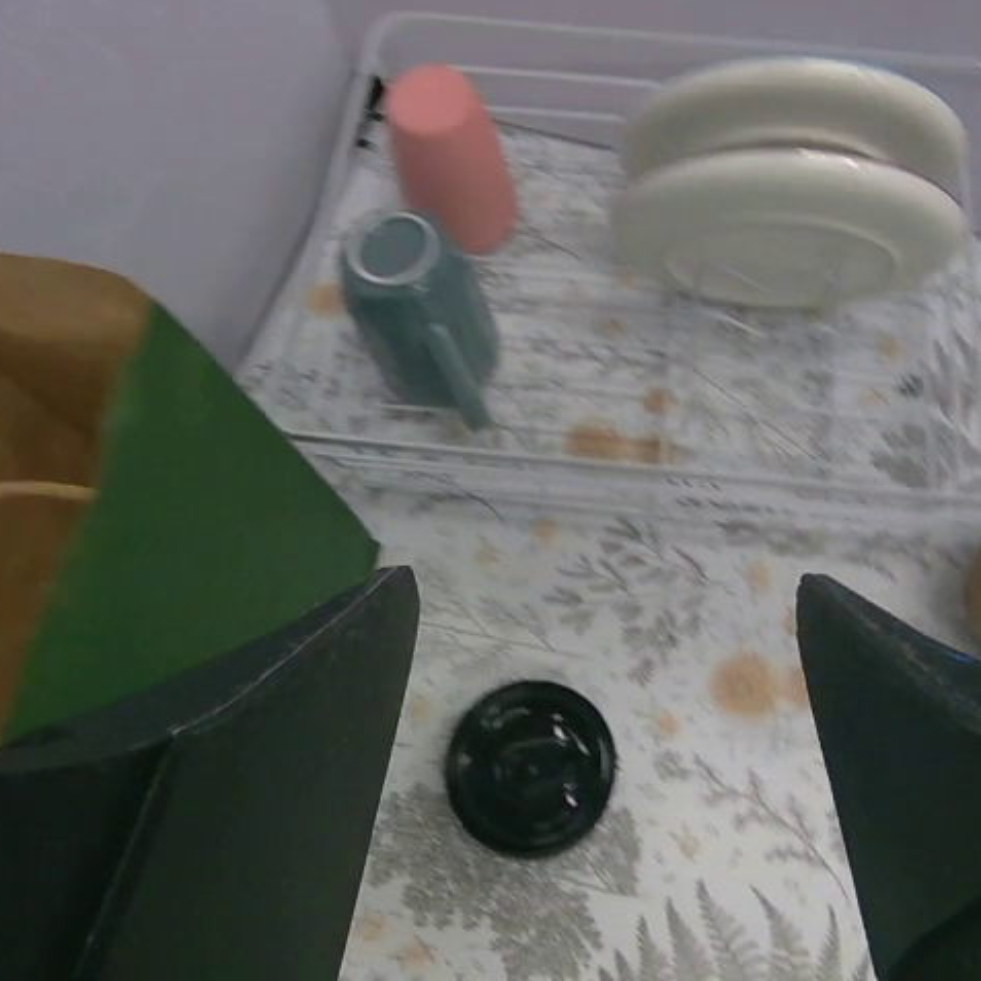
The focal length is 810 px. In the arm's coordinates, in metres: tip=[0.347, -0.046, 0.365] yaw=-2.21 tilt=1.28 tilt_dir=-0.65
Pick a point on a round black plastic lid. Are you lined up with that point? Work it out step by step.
Round black plastic lid: pixel (529, 764)
Spot straight below the gripper: (587, 753)
Gap right in the picture ≈ -0.031 m
Gap up in the picture ≈ -0.005 m
Picture right, in the arm's axes = (cos(yaw), sin(yaw)) = (cos(-2.21), sin(-2.21)) = (-0.597, -0.803)
Picture up, in the arm's axes = (-sin(yaw), cos(yaw)) = (0.803, -0.597)
Move = gap right × picture right + gap up × picture up = -0.031 × (-0.597, -0.803) + (-0.005) × (0.803, -0.597) = (0.014, 0.028) m
Goal = tip + move = (0.347, -0.046) + (0.014, 0.028) = (0.361, -0.018) m
Distance to move = √(0.014² + 0.028²) = 0.031 m
Lined up (within 0.02 m)? 0.031 ≥ 0.02, so no
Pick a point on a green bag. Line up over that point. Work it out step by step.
Green bag: pixel (155, 529)
Spot straight below the gripper: (587, 753)
Gap right in the picture ≈ -0.149 m
Gap up in the picture ≈ 0.053 m
Picture right, in the arm's axes = (cos(yaw), sin(yaw)) = (cos(-2.21), sin(-2.21)) = (-0.597, -0.803)
Picture up, in the arm's axes = (-sin(yaw), cos(yaw)) = (0.803, -0.597)
Move = gap right × picture right + gap up × picture up = -0.149 × (-0.597, -0.803) + 0.053 × (0.803, -0.597) = (0.132, 0.088) m
Goal = tip + move = (0.347, -0.046) + (0.132, 0.088) = (0.479, 0.042) m
Distance to move = √(0.132² + 0.088²) = 0.159 m
Lined up before moving (within 0.02 m)? 0.159 ≥ 0.02, so no
